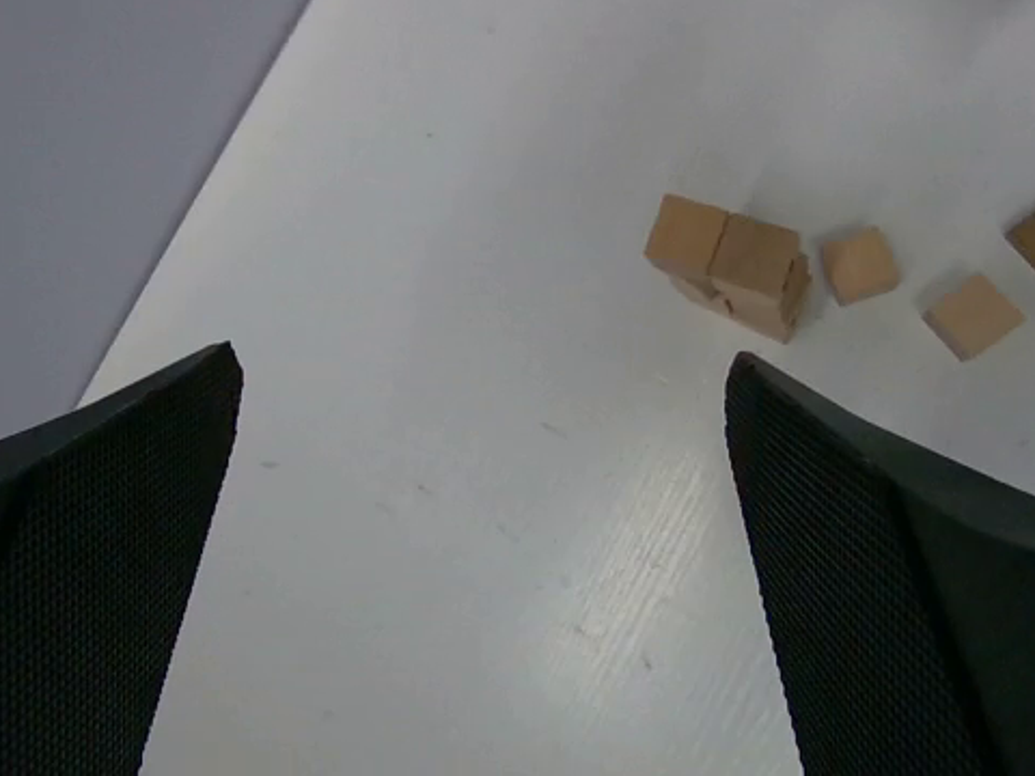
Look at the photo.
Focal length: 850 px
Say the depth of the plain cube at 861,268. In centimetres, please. 42.5
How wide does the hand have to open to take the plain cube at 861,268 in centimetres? 3.2
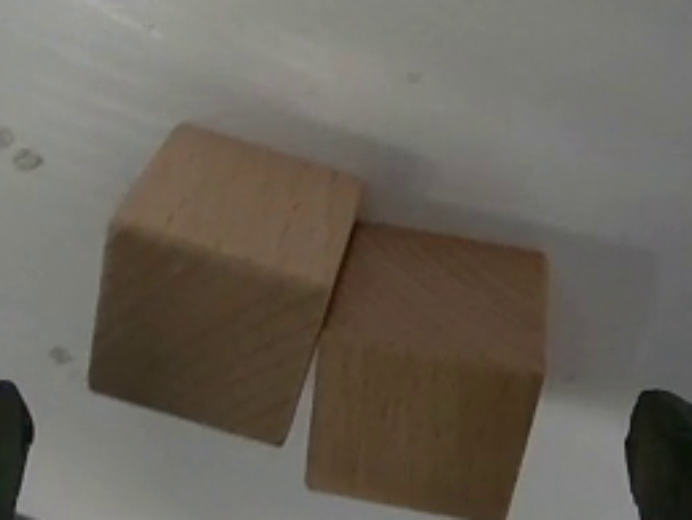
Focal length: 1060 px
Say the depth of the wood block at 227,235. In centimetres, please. 14.4
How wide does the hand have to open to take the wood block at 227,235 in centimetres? 3.1
